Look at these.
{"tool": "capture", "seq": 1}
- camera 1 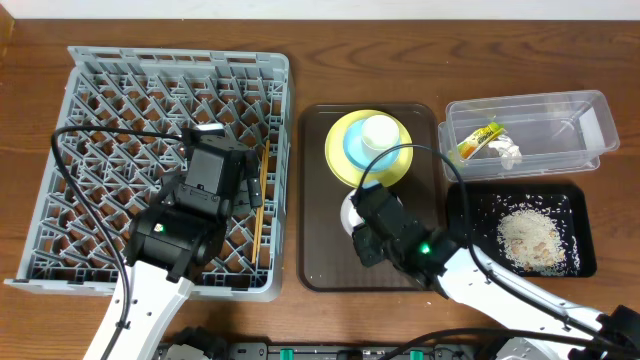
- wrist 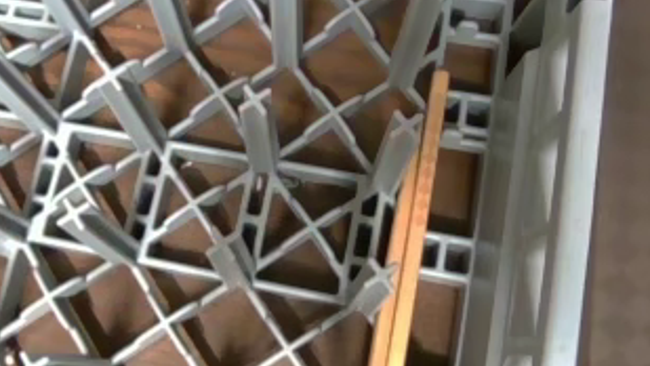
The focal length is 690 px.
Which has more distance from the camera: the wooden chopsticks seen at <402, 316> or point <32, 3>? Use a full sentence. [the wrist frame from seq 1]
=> Comparing how far point <32, 3> and the wooden chopsticks seen at <402, 316> are from the camera, the farther is point <32, 3>.
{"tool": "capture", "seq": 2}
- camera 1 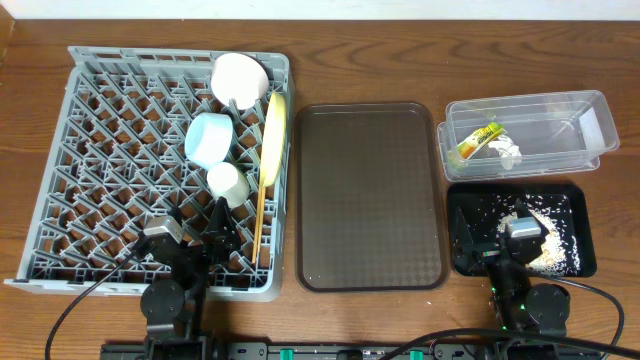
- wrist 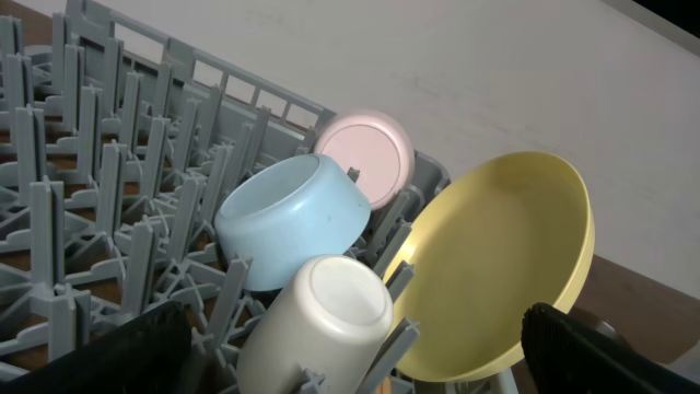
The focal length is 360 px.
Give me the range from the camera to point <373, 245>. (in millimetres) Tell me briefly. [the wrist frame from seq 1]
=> The depth of point <373, 245> is 302 mm.
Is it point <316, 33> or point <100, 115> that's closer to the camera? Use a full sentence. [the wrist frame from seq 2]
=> Looking at point <316, 33> and point <100, 115>, what sits nearer the lens is point <100, 115>.
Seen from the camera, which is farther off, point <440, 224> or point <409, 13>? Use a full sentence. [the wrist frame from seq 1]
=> From the camera's viewpoint, the farther of point <440, 224> and point <409, 13> is point <440, 224>.
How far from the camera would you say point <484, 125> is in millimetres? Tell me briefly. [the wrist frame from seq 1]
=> The distance from the camera to point <484, 125> is 324 mm.
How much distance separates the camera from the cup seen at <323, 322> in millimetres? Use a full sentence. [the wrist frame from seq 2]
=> The range from the camera to the cup seen at <323, 322> is 165 mm.
